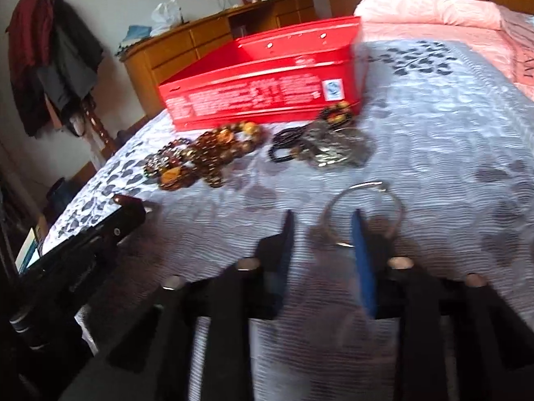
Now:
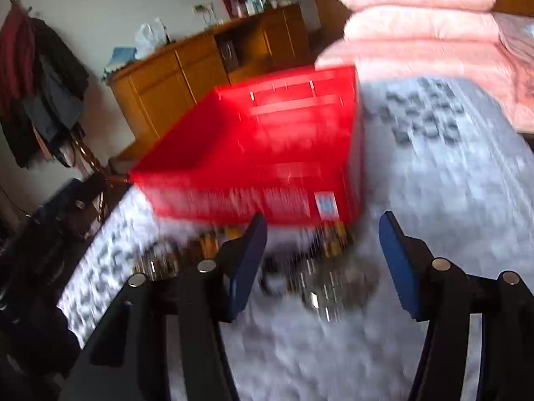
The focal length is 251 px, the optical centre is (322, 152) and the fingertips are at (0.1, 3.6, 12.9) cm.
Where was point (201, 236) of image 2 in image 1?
[218, 131]
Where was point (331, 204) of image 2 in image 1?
[337, 89]
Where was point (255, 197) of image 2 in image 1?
[273, 85]
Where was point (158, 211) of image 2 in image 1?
[178, 122]
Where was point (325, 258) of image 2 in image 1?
[330, 123]
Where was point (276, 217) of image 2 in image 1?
[288, 105]
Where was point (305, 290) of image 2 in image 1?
[311, 154]
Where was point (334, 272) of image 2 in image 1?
[338, 134]
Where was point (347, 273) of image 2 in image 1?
[349, 136]
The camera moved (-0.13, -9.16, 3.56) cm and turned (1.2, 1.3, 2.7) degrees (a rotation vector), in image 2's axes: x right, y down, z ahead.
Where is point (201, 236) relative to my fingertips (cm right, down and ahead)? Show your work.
Match in image 1: (218, 131)
Lens distortion: too large to triangulate
Depth ≈ 20.8 cm
Right of the camera ≈ -11.4 cm
Down from the camera ≈ 8.0 cm
From the fingertips = (right, down, depth) − fingertips = (-11.4, 8.0, 20.8) − (0.1, 3.6, 12.9) = (-11.5, 4.4, 7.9) cm
Between the fingers? no
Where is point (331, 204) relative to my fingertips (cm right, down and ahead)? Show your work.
Match in image 1: (337, 89)
Lens distortion: small
With the camera's turn undone = (337, 89) rotated by (-1.2, -1.3, -2.7) degrees = (328, 94)
Parallax in y = 94 − 204 = -110 px
Pixels from centre = 94 − 152 = -58 px
Depth = (focal length × move down − pixels from centre × move ahead) / parallax = (251 × (-9.16) − (-58) × 3.56) / (-110) = (-2299.16 − (-206.48)) / (-110) = -2092.68 / (-110) = 19.0 cm
Right of the camera = (x − centre x) × depth / focal length = (331 − 322) × 19.0 / 251 = 0.7 cm
Down from the camera = (y − centre y) × depth / focal length = (204 − 152) × 19.0 / 251 = 3.9 cm
From the fingertips = (right, down, depth) − fingertips = (0.7, 3.9, 19.0) − (0.1, 3.6, 12.9) = (0.6, 0.3, 6.1) cm
Between the fingers? no
